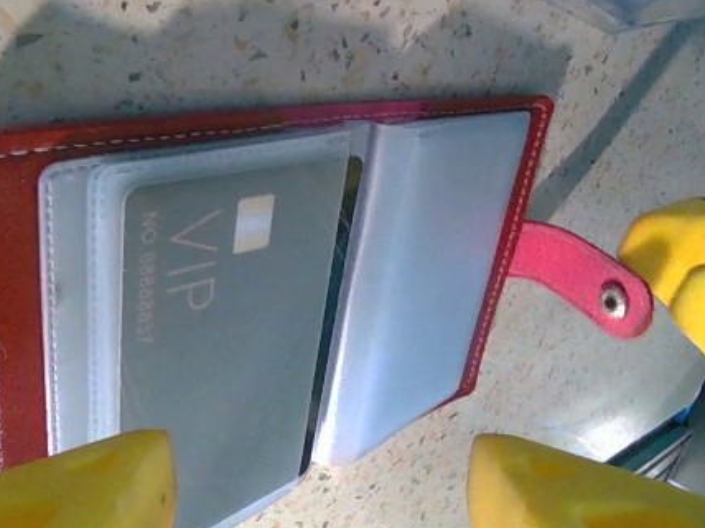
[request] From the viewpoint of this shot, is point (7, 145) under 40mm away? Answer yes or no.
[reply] No.
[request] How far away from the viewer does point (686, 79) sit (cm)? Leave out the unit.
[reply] 26.8
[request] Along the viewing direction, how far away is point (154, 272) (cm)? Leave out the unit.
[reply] 10.6
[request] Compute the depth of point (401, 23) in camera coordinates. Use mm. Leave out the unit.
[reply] 136
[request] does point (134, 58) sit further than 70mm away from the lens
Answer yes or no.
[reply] Yes.
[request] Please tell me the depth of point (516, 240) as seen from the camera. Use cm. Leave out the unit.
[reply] 19.9
